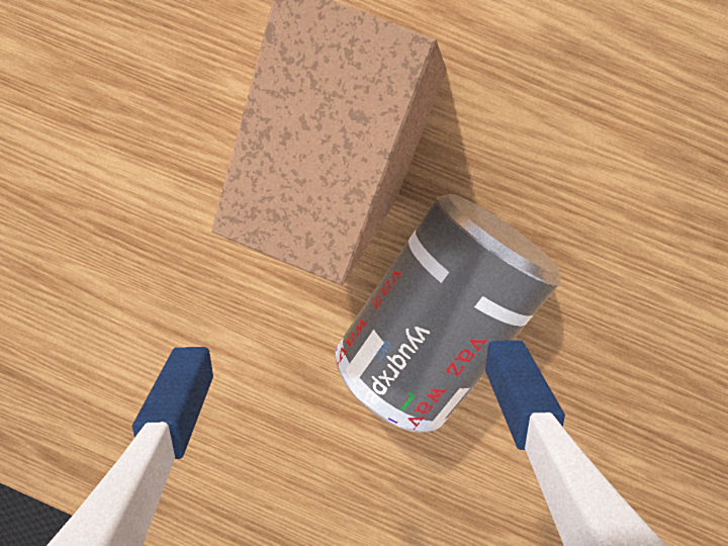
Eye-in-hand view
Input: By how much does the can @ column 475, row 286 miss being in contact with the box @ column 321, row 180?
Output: 0.7 inches
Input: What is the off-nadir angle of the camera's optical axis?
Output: 21°
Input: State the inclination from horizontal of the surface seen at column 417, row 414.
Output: 22°
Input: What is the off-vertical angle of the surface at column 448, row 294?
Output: 74°
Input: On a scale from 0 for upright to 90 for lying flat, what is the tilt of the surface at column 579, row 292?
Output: 90°
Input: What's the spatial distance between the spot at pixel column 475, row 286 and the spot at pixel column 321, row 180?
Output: 4.2 inches
